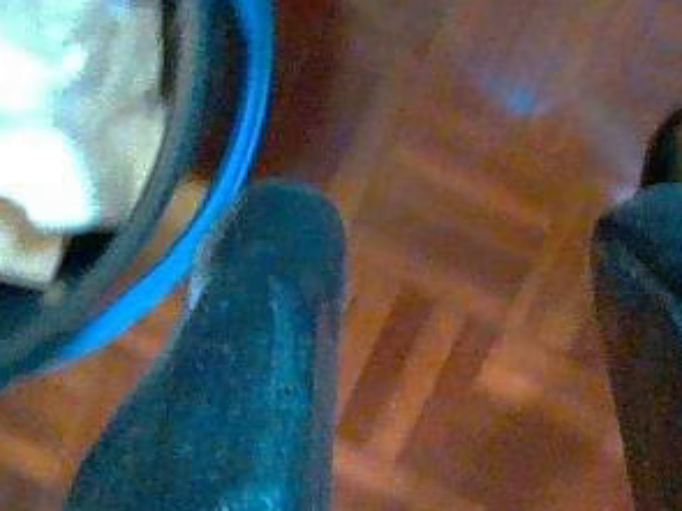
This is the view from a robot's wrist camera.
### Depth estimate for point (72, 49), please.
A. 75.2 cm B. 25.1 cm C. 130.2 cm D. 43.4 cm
D.

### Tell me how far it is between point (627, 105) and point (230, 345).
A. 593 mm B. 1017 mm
A.

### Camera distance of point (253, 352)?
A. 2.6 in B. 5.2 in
A.

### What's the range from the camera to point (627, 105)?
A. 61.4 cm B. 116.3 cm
A.

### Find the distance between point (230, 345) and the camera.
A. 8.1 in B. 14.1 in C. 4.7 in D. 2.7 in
D.

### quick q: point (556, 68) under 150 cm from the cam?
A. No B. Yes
B.

